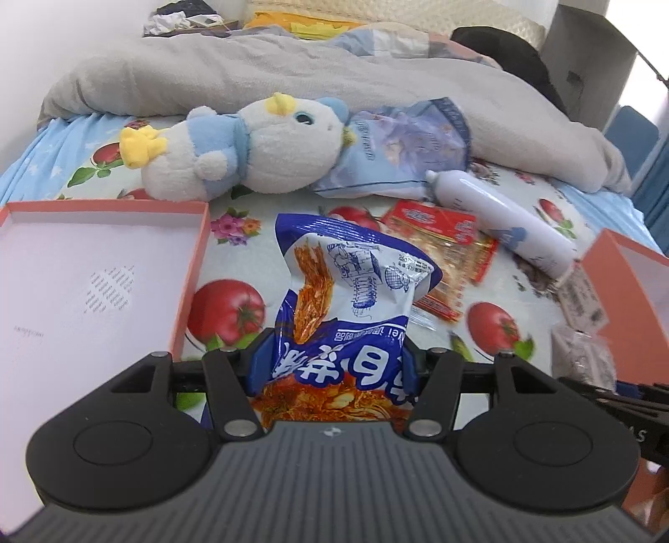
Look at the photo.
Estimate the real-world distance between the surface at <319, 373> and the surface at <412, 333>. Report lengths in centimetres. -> Estimated: 16.5 centimetres.
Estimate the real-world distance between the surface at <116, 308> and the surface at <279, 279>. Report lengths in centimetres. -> Estimated: 15.5 centimetres.
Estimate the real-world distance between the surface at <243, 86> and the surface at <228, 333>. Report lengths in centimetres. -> Estimated: 40.6 centimetres.
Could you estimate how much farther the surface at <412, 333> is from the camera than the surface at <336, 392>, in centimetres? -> It's 14.9 centimetres farther away.
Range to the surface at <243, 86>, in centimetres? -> The surface at <243, 86> sits about 44.0 centimetres away.
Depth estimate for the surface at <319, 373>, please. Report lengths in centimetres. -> That's 12.3 centimetres.
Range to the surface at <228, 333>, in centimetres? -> 23.5 centimetres from the camera.
